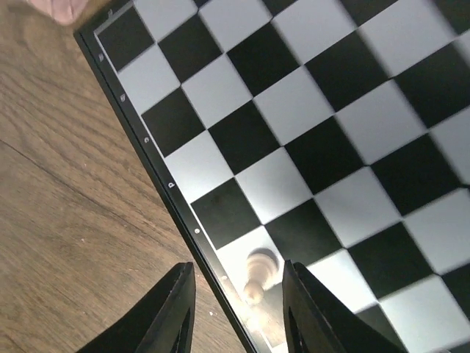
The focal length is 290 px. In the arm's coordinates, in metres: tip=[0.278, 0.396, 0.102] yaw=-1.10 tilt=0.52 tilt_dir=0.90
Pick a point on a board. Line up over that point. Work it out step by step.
Board: pixel (297, 130)
Where the gripper would land: (265, 242)
Error right in the image ≈ 0.018 m
Error up in the image ≈ 0.060 m
Image right, in the arm's axes = (cos(yaw), sin(yaw)) = (cos(-1.10), sin(-1.10)) = (0.454, -0.891)
Image up, in the arm's axes = (-sin(yaw), cos(yaw)) = (0.891, 0.454)
Move = error right × image right + error up × image up = 0.018 × (0.454, -0.891) + 0.060 × (0.891, 0.454) = (0.062, 0.011) m
New position = tip + move = (0.278, 0.396) + (0.062, 0.011) = (0.340, 0.407) m
Distance to move = √(0.062² + 0.011²) = 0.063 m
Lined up before moving (within 0.02 m)? 0.063 ≥ 0.02, so no
